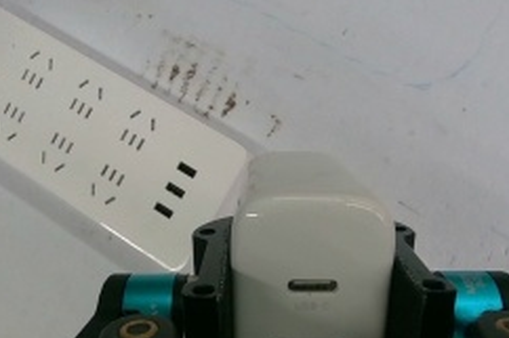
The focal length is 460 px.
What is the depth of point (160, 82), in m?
0.307
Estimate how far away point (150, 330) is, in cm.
7.3
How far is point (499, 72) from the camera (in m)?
0.264
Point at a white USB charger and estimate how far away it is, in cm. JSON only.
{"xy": [312, 294], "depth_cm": 9.0}
